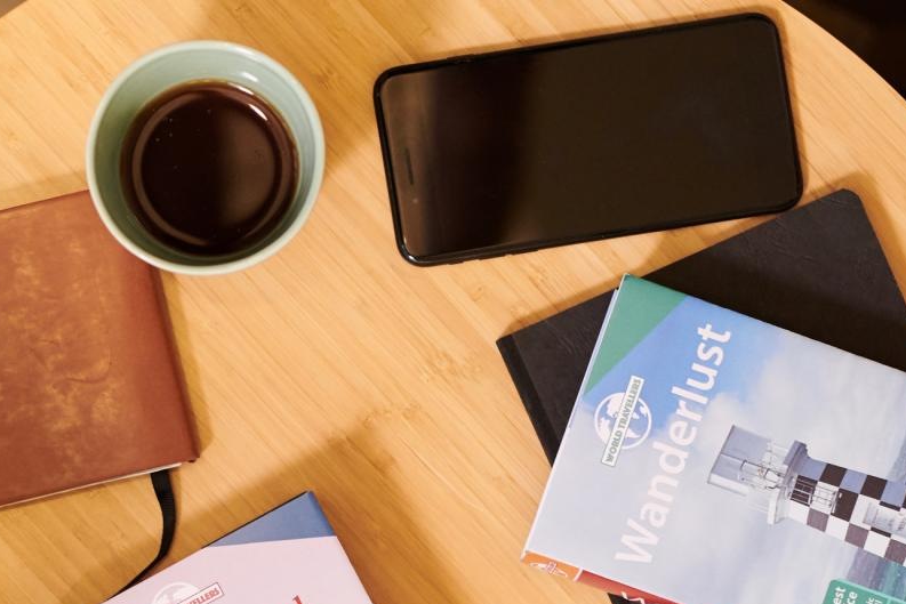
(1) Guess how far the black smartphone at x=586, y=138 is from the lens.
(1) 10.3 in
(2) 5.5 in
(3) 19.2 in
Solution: 3
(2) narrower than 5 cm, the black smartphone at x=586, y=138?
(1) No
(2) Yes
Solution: 1
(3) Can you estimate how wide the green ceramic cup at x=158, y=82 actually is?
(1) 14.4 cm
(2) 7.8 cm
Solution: 2
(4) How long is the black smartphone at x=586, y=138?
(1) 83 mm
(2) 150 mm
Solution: 2
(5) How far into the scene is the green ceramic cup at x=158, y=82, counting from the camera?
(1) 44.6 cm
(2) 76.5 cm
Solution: 1
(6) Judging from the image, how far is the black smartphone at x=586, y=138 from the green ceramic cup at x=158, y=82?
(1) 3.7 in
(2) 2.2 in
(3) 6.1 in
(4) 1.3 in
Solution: 3
